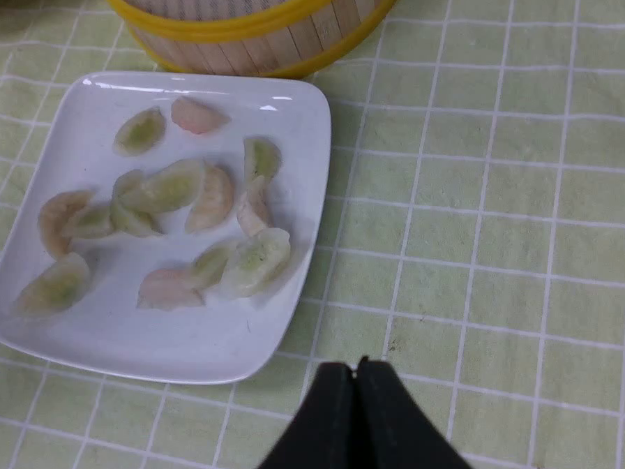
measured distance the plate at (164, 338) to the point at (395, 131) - 225 mm
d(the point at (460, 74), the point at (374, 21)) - 84 mm
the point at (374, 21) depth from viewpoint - 508 mm
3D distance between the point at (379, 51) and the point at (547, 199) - 181 mm
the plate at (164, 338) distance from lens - 443 mm
